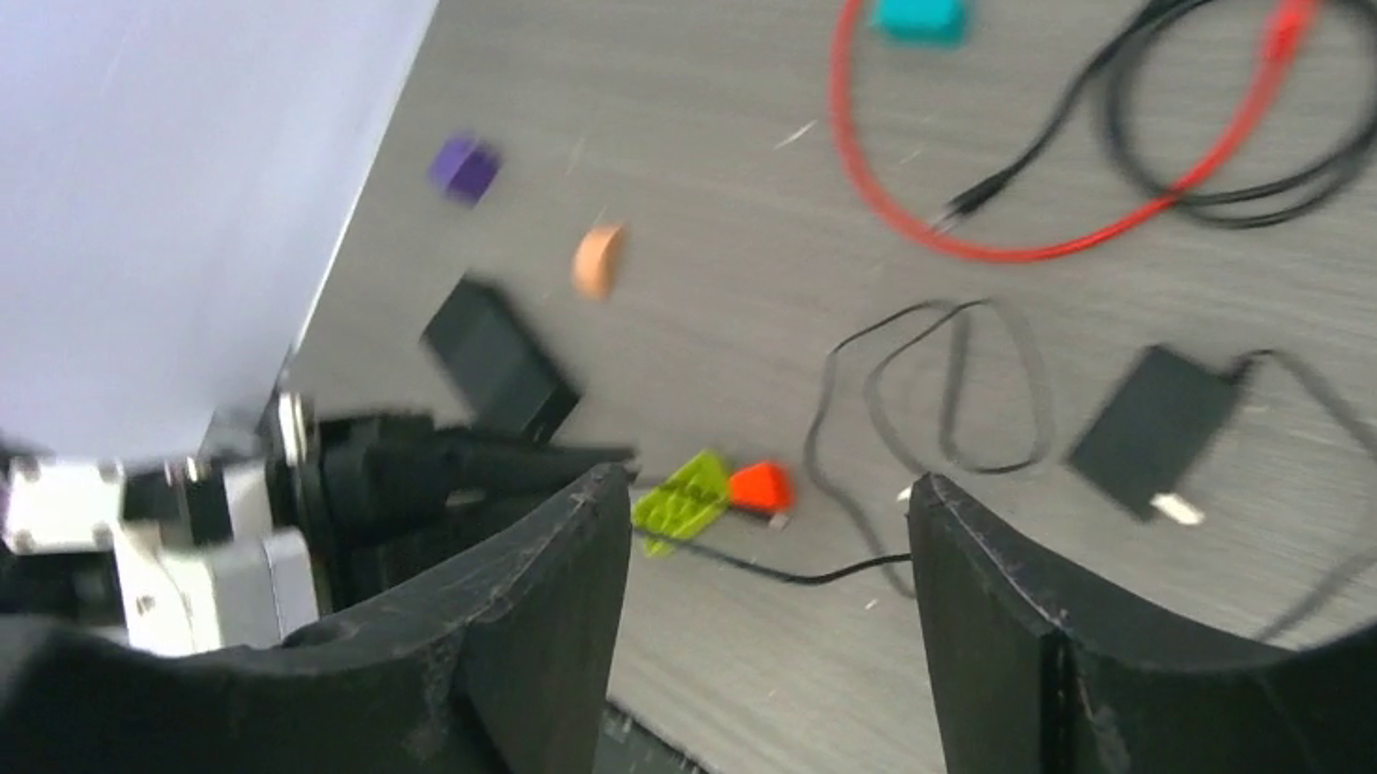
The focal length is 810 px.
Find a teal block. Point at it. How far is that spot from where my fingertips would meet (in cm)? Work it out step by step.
Where the fingertips would meet: pixel (767, 482), depth ≈ 14.9 cm
Teal block: pixel (923, 8), depth ≈ 46.3 cm
Forward = object depth − fingertip depth = 46.3 − 14.9 = 31.4 cm
Right of the fingertips ≈ 8.3 cm
Down from the fingertips ≈ -23.4 cm
Straight-line distance = √(forward² + right² + down²) = √(31.4² + 8.3² + (-23.4)²) = 40.0 cm
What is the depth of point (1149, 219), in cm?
40.6
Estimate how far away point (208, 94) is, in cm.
67.7
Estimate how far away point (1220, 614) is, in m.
0.360
